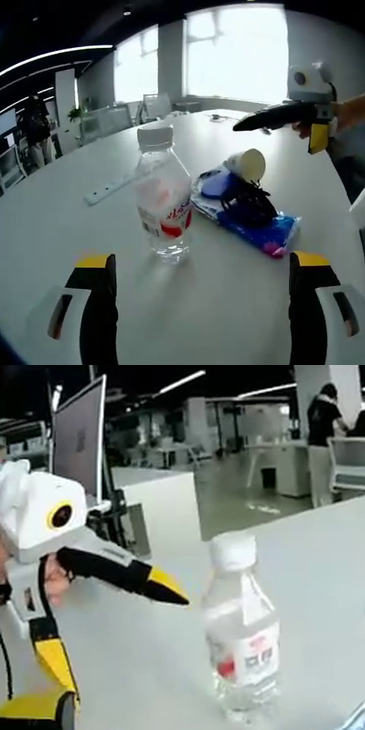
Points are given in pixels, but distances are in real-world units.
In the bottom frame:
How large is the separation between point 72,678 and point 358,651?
0.987ft

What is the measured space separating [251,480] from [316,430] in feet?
5.906

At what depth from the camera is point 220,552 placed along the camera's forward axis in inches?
8.77

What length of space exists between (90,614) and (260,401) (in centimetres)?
541.4

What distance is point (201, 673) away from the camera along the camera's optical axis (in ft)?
1.132

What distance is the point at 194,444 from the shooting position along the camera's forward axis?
5.131 meters

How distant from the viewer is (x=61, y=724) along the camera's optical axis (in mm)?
82

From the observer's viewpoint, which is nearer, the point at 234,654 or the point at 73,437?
the point at 234,654

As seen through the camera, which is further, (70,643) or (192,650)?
(70,643)

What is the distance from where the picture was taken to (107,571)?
0.310m

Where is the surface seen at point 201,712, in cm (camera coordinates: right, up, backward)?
(1.5, -16.0, -29.0)

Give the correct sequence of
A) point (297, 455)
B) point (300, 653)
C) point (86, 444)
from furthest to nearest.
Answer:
point (297, 455) → point (86, 444) → point (300, 653)

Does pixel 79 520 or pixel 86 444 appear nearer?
pixel 79 520

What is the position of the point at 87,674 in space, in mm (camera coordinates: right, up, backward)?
(-122, -155, -371)

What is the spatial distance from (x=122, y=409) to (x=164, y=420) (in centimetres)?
72.2

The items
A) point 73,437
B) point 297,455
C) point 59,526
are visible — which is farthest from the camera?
point 297,455

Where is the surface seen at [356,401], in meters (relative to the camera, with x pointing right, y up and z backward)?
(2.732, 2.418, -4.358)

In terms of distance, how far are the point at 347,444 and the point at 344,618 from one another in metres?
2.684

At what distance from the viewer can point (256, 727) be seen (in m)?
0.258

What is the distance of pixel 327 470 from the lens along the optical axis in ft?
9.994

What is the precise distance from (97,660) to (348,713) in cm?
30.1

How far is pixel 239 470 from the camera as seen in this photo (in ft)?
16.252

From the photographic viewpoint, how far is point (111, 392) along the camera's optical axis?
4826mm
